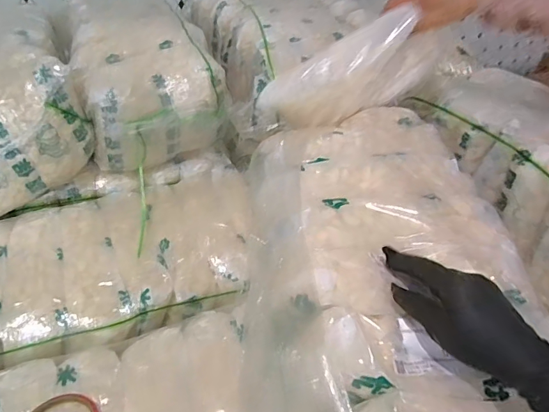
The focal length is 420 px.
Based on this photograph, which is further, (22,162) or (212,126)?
(212,126)

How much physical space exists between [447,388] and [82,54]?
0.75m

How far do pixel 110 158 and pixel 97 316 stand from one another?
0.32 meters

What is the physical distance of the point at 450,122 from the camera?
0.77m

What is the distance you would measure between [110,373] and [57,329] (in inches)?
4.40

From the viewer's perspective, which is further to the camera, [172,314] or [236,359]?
[172,314]

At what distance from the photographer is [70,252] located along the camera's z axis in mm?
628

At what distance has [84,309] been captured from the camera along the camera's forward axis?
0.57 m

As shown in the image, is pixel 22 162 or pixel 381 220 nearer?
pixel 381 220

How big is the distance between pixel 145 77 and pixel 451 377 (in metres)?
0.65

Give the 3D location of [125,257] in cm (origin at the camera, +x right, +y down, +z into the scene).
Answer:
(-23.8, 8.2, 63.9)

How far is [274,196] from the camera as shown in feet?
1.79

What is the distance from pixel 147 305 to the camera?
59.3 centimetres

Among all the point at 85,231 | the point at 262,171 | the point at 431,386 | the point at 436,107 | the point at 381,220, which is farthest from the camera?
the point at 436,107

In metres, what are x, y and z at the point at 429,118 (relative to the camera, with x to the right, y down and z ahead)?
(0.277, -0.161, 0.810)

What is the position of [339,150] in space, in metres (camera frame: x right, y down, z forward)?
(0.087, -0.078, 0.602)

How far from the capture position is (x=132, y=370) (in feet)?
1.67

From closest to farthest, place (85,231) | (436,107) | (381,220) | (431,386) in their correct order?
1. (431,386)
2. (381,220)
3. (85,231)
4. (436,107)

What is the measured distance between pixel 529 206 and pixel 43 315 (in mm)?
701

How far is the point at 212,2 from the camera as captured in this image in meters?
1.09

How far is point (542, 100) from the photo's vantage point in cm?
79.5

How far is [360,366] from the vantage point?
35.4cm

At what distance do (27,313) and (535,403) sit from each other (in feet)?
1.87
